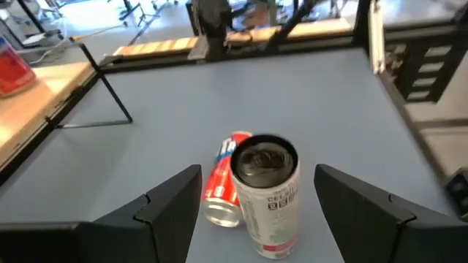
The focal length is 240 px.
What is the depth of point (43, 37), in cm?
317.7
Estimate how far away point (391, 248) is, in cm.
6.1
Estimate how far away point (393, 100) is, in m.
0.436
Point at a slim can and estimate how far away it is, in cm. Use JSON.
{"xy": [265, 191], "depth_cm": 17.0}
